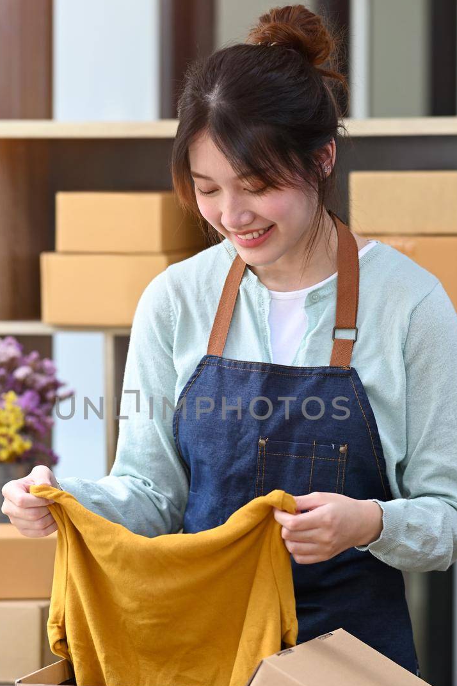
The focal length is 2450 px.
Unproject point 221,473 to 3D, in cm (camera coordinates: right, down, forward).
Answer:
(-1, 19, 349)

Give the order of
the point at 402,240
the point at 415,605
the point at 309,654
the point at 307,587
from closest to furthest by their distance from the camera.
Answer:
the point at 309,654
the point at 307,587
the point at 402,240
the point at 415,605

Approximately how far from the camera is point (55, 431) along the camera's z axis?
738 centimetres

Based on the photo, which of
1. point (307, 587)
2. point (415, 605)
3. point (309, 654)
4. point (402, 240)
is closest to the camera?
point (309, 654)

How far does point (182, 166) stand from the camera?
328cm

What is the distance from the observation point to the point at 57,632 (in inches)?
116

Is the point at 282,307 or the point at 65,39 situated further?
the point at 65,39

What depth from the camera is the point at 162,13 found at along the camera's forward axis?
8.36 meters

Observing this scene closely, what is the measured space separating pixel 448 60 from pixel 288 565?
210 inches

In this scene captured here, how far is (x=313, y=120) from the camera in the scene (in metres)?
3.21

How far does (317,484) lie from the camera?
3.41 meters

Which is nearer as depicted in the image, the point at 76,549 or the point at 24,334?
the point at 76,549

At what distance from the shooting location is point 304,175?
10.5 feet

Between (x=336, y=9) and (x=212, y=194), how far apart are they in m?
5.39

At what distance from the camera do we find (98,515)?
116 inches

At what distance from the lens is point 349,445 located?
3359mm

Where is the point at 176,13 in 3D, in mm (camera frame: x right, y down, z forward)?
(-178, -1122, 8365)

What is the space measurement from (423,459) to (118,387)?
2872 mm

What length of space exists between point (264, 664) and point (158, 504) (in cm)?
112

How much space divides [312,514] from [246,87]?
61cm

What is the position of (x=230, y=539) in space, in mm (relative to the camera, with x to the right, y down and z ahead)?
(2, 230, 2863)

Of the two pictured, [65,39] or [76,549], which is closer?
[76,549]

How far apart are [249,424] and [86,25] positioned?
505 centimetres
